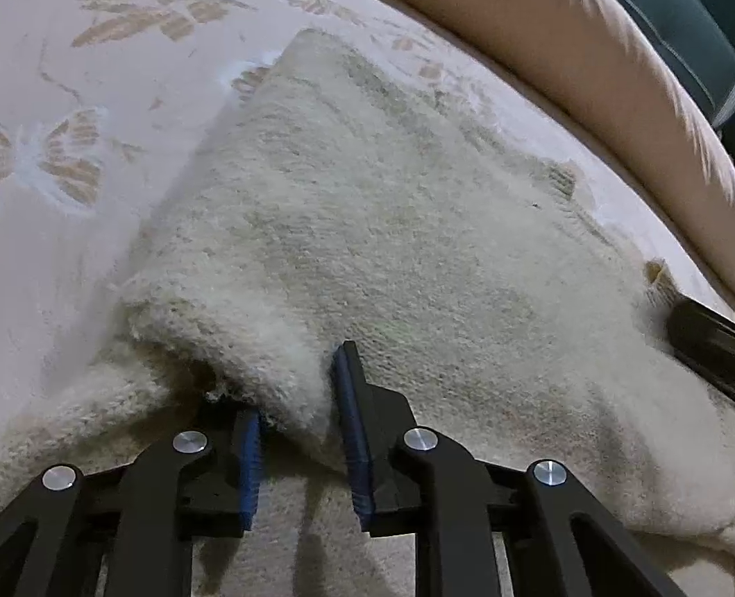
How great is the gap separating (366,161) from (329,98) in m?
0.034

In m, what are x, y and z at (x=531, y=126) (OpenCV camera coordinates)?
(0.158, -0.153, 0.355)

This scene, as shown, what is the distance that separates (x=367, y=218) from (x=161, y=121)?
0.084 meters

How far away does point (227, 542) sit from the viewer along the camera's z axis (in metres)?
0.085

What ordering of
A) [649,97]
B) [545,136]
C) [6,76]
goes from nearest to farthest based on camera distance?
[6,76], [545,136], [649,97]

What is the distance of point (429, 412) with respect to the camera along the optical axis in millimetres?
126

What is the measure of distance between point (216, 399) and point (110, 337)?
0.100ft

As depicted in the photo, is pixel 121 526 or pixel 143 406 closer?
pixel 121 526

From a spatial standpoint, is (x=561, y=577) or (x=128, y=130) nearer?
(x=561, y=577)

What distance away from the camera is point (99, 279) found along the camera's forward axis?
0.317 ft

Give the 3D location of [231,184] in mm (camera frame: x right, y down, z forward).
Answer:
(-39, -33, 116)

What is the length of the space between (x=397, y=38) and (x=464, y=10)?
187 mm

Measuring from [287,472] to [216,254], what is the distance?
58 millimetres

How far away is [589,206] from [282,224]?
0.986 ft

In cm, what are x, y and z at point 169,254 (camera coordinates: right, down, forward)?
(-4.6, -1.0, 9.3)

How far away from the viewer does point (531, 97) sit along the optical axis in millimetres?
431

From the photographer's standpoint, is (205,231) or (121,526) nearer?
(121,526)

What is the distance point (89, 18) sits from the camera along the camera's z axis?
139 mm

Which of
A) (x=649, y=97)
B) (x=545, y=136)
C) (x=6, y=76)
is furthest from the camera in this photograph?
(x=649, y=97)

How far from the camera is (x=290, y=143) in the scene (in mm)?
137

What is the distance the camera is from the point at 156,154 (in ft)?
0.414

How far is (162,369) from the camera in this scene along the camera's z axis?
8.3 centimetres

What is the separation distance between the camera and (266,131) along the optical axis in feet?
0.445
